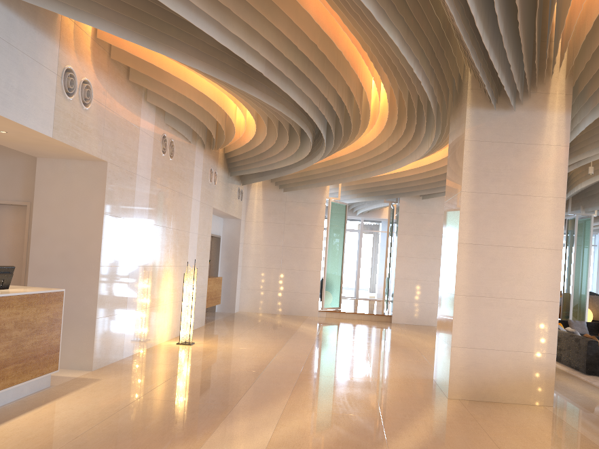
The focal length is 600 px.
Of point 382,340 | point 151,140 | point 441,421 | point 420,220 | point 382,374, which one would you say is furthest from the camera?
point 420,220

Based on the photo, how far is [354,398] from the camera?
6.78 m

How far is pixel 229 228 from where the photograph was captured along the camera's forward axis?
16843mm

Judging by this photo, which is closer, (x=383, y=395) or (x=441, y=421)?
(x=441, y=421)

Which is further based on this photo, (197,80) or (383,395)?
(197,80)

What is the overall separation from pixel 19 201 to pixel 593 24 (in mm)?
7033

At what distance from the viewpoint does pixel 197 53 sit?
21.3 feet

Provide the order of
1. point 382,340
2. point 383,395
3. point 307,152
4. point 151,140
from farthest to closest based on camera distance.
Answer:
point 382,340, point 307,152, point 151,140, point 383,395

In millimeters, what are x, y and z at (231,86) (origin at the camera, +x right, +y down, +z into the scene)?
(-854, -1733, 7719)

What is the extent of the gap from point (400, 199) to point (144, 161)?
9.36 metres

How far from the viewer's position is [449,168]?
829cm

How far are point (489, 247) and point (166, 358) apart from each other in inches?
188

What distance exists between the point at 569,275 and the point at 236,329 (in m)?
10.0

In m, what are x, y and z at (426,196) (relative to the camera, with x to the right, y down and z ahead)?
(3.50, -0.77, 16.49)

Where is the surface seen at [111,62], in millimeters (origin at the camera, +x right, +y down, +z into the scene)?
(-2297, -1979, 7606)

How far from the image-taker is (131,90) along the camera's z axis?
8.29m

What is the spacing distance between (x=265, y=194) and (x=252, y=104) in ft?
26.6

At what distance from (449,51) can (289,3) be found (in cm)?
195

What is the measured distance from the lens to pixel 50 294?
635 centimetres

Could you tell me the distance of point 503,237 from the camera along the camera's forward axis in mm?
7136

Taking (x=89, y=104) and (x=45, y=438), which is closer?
(x=45, y=438)

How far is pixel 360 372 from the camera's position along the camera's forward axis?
8533 mm

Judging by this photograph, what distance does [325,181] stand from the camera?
15104mm
